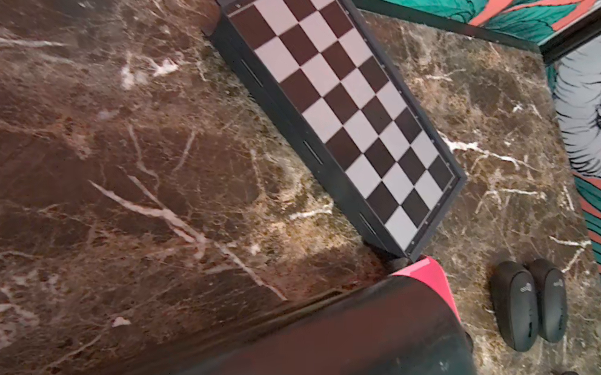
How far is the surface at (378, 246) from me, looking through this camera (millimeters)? About 357 millimeters.
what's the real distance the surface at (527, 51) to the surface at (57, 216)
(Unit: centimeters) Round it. Somewhere around 65 centimeters.
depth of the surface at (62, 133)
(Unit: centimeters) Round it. Somewhere near 29 centimeters.
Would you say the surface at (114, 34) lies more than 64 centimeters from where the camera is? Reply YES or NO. NO
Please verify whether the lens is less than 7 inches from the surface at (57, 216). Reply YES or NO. NO
